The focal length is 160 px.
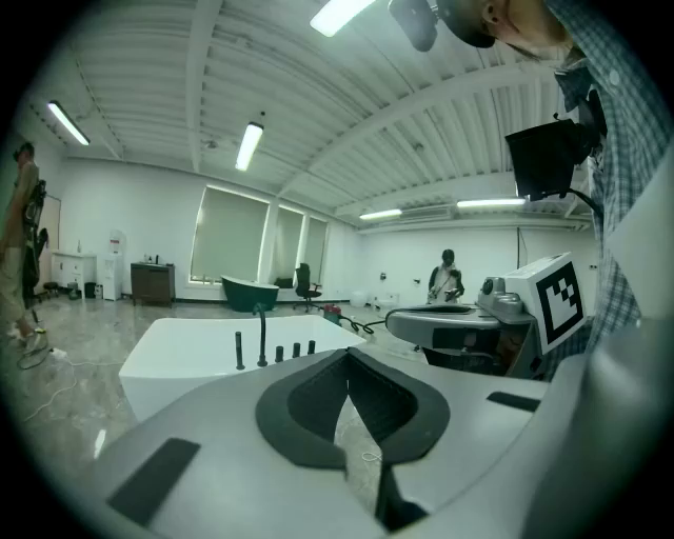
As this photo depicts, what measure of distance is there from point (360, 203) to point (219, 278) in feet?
12.572

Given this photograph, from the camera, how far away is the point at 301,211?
4.294 metres

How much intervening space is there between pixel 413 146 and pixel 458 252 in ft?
9.166

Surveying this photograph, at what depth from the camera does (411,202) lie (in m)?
3.378

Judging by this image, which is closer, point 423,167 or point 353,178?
point 423,167

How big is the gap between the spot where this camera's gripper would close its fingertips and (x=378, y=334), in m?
3.169

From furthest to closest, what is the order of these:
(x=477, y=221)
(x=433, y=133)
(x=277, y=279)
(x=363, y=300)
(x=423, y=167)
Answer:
(x=363, y=300)
(x=277, y=279)
(x=477, y=221)
(x=423, y=167)
(x=433, y=133)

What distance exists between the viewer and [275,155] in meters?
2.316

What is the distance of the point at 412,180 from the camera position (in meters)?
2.589

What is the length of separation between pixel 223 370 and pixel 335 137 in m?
2.956

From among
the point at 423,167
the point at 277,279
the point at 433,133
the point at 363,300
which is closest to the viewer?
the point at 433,133

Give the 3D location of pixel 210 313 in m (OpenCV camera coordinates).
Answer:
(-2.478, 0.884, 2.435)

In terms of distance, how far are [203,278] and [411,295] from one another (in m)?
5.205

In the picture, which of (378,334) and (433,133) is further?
(378,334)

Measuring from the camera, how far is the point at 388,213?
345.8cm

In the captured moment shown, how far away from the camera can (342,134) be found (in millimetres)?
1787

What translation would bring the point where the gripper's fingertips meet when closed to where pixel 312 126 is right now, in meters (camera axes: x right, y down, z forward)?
(-0.390, -1.908, 1.568)

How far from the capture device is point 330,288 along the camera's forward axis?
499.6 cm

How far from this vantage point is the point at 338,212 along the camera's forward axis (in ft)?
14.380

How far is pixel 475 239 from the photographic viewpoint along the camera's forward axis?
3.067 m

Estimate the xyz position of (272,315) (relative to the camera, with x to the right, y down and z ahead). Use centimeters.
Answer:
(-143.4, 101.7, 307.0)

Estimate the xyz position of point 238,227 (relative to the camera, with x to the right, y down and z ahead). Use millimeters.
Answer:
(-2437, -922, 3330)

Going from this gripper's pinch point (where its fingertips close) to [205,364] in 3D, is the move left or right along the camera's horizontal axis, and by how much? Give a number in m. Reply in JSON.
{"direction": "left", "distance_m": 1.094}

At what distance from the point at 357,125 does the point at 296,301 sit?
415.0 centimetres

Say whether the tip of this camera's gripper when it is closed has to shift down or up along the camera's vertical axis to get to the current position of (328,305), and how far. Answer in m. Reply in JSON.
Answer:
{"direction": "down", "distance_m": 0.667}

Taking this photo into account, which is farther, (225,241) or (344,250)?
(344,250)

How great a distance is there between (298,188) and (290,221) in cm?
93.8
